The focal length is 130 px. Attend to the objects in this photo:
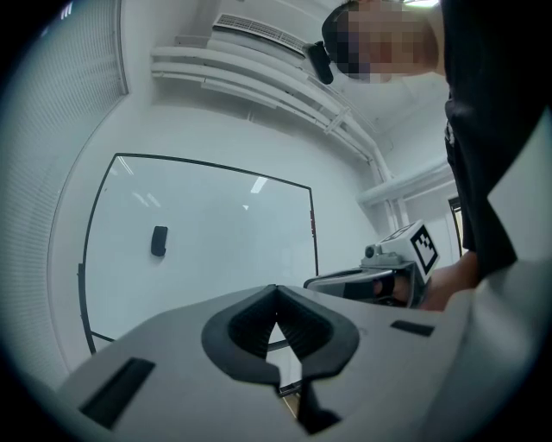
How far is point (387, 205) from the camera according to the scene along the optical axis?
1564mm

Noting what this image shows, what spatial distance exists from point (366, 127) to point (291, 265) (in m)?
2.479

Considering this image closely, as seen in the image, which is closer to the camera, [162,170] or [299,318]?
[299,318]

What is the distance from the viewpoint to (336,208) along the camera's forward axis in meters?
1.429

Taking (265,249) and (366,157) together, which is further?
(366,157)

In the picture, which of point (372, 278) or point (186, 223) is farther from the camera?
point (186, 223)

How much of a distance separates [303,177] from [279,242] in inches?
35.30

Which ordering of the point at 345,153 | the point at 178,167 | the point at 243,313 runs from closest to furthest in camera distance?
the point at 243,313
the point at 178,167
the point at 345,153

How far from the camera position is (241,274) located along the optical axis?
1.797 feet

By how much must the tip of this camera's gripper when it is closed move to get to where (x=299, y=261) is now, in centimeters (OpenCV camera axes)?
(12.5, 16.8, 58.8)

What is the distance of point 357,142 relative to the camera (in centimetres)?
151.9

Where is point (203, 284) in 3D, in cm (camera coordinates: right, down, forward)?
(-29.8, 26.2, 46.9)

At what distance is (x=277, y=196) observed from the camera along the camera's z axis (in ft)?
2.434

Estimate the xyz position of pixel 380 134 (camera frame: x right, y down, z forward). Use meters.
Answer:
(1.799, -1.497, 1.618)

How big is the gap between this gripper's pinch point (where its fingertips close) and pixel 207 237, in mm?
517

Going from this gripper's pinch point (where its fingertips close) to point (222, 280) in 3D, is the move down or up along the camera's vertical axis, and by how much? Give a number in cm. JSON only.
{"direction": "down", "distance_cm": 20.0}

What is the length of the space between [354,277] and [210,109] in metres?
1.746

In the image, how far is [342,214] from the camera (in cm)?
145.6

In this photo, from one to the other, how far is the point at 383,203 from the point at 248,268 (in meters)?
2.184

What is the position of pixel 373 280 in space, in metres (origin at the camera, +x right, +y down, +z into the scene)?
(0.111, 0.067, 0.120)

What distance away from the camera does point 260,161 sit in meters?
1.122

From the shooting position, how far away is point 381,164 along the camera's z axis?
4.588ft

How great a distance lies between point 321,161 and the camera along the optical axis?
1564 mm

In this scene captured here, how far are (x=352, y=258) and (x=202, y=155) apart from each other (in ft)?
5.919

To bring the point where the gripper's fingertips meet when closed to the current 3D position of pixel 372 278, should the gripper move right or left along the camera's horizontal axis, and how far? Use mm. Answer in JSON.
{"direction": "right", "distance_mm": 99}

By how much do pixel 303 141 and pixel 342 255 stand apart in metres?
1.477

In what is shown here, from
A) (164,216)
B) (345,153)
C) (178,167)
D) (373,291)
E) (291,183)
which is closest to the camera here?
(373,291)
